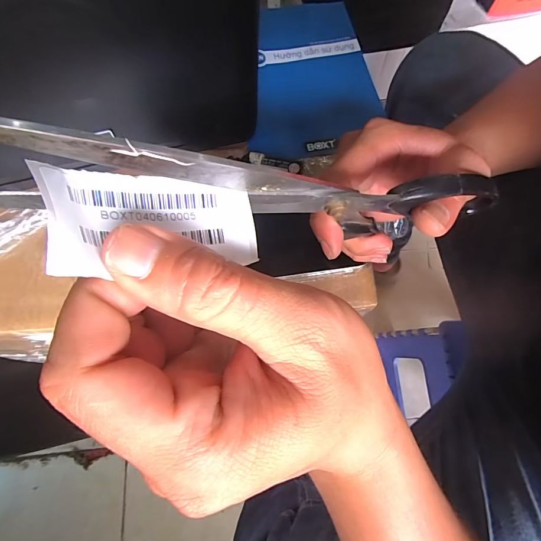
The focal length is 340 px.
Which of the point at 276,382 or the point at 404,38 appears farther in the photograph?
the point at 404,38

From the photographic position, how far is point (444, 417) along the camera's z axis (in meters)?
0.38

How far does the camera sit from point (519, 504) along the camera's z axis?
0.971 ft

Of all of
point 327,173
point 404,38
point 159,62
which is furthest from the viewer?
point 404,38

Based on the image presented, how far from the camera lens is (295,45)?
375 millimetres

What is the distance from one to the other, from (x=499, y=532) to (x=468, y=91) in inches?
16.51

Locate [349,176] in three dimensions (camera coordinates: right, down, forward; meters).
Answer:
(0.044, -0.052, 0.188)

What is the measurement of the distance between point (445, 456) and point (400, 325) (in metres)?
0.51

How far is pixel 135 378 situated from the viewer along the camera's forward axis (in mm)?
85

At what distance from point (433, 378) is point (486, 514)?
0.32 metres

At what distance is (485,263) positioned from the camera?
0.42m

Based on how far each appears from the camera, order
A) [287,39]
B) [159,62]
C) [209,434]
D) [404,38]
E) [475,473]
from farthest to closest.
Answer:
[404,38] > [287,39] > [475,473] > [159,62] > [209,434]

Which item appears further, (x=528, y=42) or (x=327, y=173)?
(x=528, y=42)

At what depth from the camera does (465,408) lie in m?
0.39

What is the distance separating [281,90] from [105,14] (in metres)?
0.20

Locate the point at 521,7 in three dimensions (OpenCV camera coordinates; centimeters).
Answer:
(43.0, -45.0, 58.3)

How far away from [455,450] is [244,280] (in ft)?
1.18

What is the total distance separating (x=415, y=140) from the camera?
19.9 cm

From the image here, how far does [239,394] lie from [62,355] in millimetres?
45

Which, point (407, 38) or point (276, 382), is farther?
point (407, 38)

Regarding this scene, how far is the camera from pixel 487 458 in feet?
1.09

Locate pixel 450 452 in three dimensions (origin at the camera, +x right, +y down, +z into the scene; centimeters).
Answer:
(17.9, 18.0, 33.8)

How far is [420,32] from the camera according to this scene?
53.7 cm
